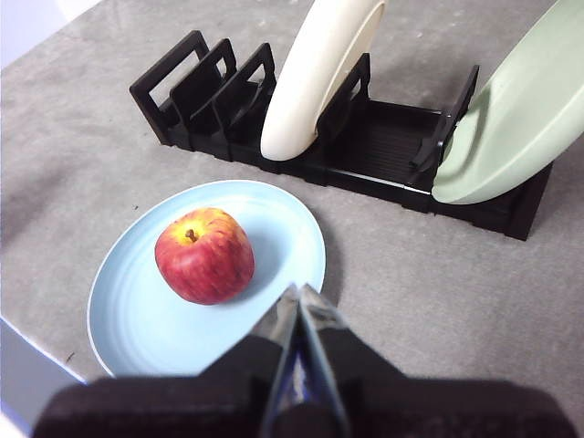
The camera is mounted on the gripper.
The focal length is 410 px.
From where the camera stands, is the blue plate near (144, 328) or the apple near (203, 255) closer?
The apple is nearer the lens.
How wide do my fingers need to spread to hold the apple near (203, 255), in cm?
6.8 centimetres
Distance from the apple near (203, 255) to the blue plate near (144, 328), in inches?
Somewhere around 3.8 inches.
